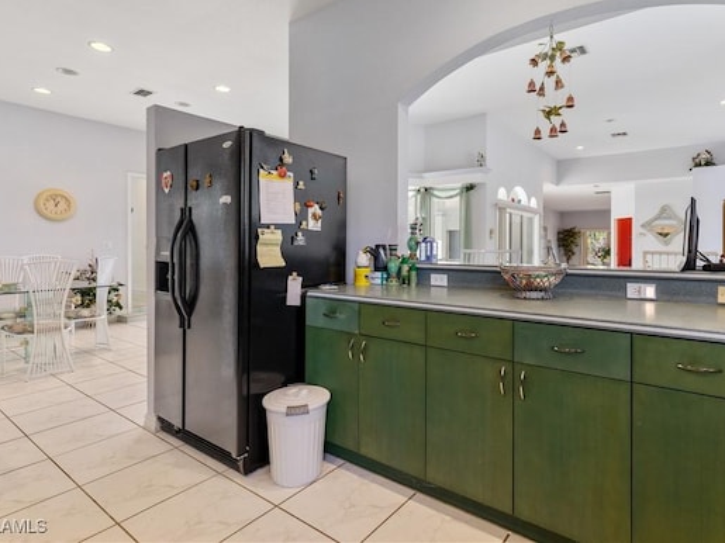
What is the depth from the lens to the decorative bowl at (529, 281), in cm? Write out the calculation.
Opposite edges: (500, 272), (566, 272)
True size across the line of sight ≈ 32.9 cm
Apparent size = 566 - 500 = 66 px
Focal length ≈ 410 px
Distance = focal length · true size / apparent size = 410 · 32.9 / 66 = 204.4 cm
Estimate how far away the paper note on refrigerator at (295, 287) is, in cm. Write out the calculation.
Opposite edges: (295, 272), (293, 306)
True size across the line of sight ≈ 19.7 cm
Apparent size = √((295 - 293)² + (306 - 272)²) = 34 px
Distance = focal length · true size / apparent size = 410 · 19.7 / 34 = 237.6 cm
